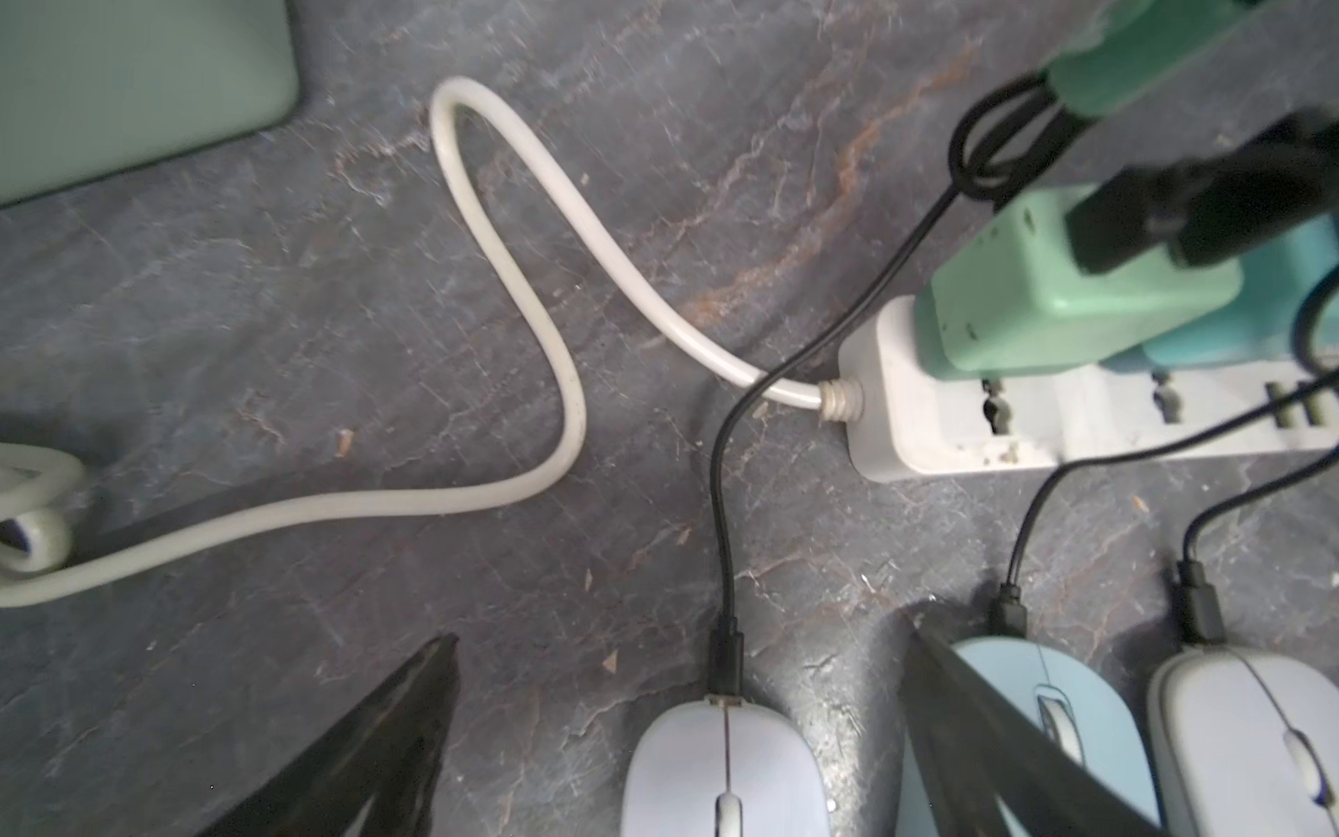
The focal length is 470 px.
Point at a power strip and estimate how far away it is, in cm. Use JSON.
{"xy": [932, 428], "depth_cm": 12.9}
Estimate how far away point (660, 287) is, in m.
0.17
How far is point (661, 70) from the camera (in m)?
0.18
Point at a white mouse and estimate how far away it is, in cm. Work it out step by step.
Pixel: (722, 774)
Opposite edges: (630, 766), (817, 766)
Apparent size = 817 - 630 = 187 px
True size ≈ 5.1 cm
Depth = focal length · true size / apparent size = 470 · 5.1 / 187 = 12.8 cm
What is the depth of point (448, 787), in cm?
13.7
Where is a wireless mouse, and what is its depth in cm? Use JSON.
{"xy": [1220, 774], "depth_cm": 12.5}
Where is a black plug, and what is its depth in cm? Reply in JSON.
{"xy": [1192, 594], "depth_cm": 14.5}
